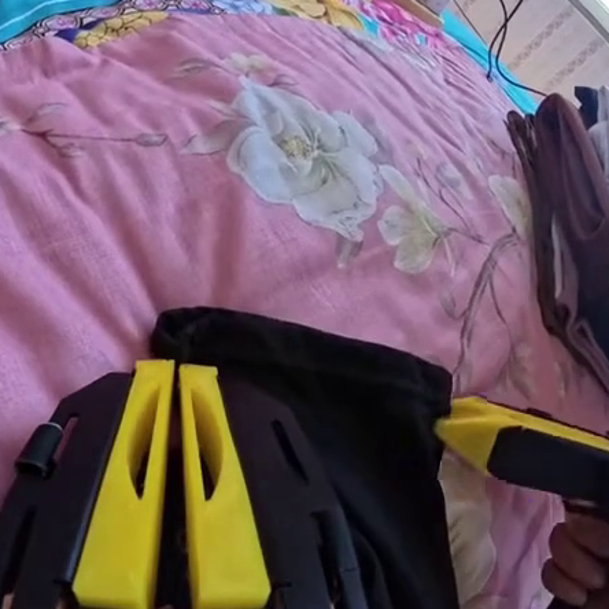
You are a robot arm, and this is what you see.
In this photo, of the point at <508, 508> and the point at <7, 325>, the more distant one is the point at <508, 508>.
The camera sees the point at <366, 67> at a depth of 14.0 inches.
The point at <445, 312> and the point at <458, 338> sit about 0.7 inches from each other.
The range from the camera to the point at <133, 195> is 6.1 inches.
